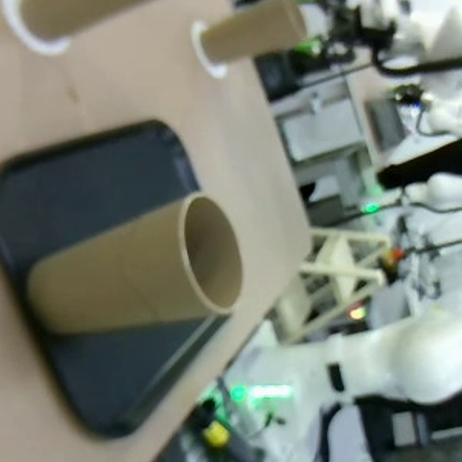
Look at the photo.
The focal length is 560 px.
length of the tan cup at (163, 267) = 0.17 metres
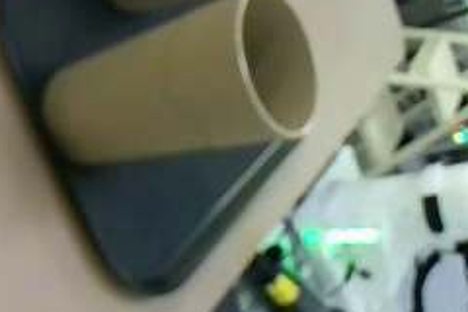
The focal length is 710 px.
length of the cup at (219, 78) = 0.17 metres
